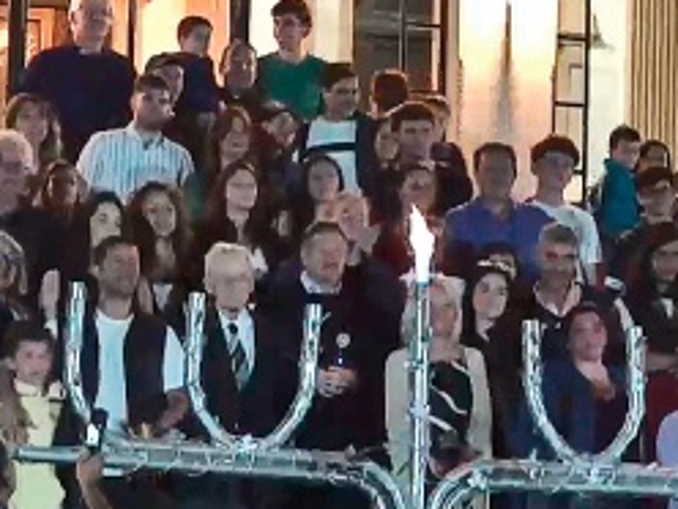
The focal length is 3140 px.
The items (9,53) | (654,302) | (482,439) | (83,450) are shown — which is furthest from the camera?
(9,53)

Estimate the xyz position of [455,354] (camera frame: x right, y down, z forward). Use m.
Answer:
(0.47, 0.40, 12.77)

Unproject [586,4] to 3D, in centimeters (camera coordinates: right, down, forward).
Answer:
(163, -165, 2088)

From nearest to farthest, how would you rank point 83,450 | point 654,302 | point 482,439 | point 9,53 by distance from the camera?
point 83,450, point 482,439, point 654,302, point 9,53

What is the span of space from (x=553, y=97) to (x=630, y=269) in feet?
16.2

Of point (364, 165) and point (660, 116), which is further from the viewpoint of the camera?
point (660, 116)

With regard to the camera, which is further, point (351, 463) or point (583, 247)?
point (583, 247)

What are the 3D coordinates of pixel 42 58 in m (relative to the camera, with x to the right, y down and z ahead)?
(-1.54, -1.02, 16.24)

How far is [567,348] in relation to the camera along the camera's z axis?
44.8 feet

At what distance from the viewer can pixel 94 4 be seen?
1573 centimetres

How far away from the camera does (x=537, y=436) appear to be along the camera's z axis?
517 inches

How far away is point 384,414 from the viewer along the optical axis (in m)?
13.2

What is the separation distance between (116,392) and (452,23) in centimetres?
804

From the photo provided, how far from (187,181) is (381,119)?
51.1 inches

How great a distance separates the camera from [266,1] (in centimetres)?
2034

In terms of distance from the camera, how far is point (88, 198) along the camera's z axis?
14.2 m

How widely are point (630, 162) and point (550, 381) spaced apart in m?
4.09

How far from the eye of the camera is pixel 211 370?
12.4 m

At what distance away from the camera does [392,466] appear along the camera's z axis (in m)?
12.0

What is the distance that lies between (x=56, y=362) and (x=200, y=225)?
6.12 feet

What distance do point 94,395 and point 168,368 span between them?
0.37m

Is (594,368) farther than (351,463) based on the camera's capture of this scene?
Yes

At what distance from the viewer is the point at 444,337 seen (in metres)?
12.7
